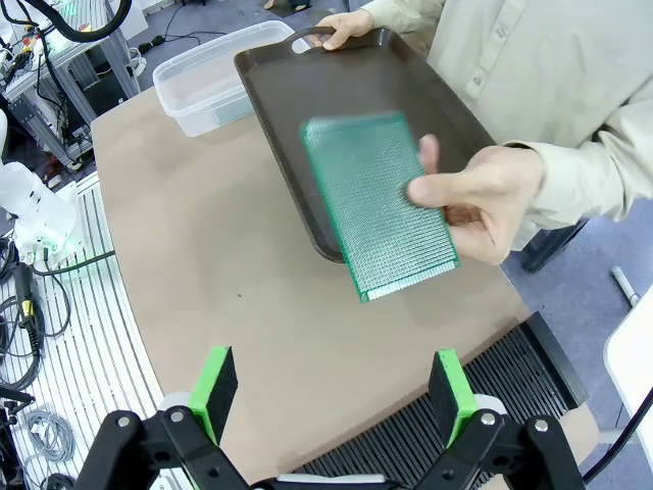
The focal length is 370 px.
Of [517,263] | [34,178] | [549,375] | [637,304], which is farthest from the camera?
[517,263]

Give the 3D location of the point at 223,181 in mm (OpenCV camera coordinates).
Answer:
(-197, -137, 674)

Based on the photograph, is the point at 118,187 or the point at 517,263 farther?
the point at 517,263

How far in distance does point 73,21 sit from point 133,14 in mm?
1086

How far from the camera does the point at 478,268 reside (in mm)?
599

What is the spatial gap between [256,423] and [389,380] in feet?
0.696

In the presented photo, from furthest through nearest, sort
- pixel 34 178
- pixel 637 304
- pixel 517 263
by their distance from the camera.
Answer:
pixel 517 263 → pixel 34 178 → pixel 637 304

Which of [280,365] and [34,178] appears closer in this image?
[280,365]

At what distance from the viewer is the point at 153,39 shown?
2.150m

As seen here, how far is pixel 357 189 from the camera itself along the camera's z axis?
0.276 metres

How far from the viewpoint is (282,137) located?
0.470 m

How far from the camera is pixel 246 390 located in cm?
52.6

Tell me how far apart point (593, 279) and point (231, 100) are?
5.724 ft

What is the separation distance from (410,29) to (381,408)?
2.156 feet

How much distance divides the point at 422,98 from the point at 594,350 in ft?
4.937

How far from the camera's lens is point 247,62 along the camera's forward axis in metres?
0.510

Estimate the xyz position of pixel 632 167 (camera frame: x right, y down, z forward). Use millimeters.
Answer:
(405, -113, 355)

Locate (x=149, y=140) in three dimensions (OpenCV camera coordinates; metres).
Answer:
(-0.396, -0.251, 0.725)

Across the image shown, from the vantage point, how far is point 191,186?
0.673 m

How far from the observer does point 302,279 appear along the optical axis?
597mm

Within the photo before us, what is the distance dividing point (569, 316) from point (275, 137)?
5.100 ft

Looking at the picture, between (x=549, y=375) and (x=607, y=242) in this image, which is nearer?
(x=549, y=375)

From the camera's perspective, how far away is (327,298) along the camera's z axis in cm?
58.3
